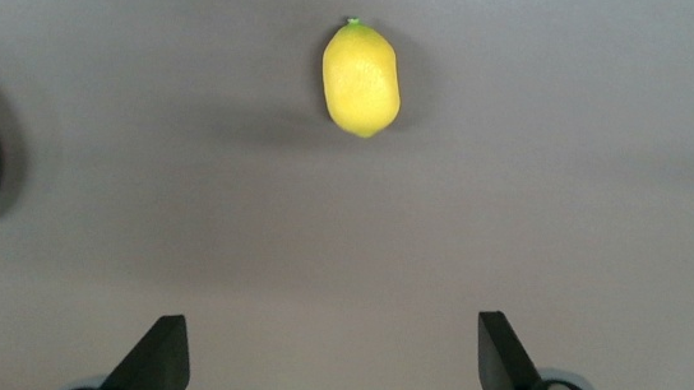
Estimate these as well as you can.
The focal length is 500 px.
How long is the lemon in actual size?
At its longest, the lemon measures roughly 0.093 meters.

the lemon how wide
The lemon has a width of 0.054 meters.

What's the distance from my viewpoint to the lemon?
From where the picture was taken, the lemon is about 0.366 meters away.

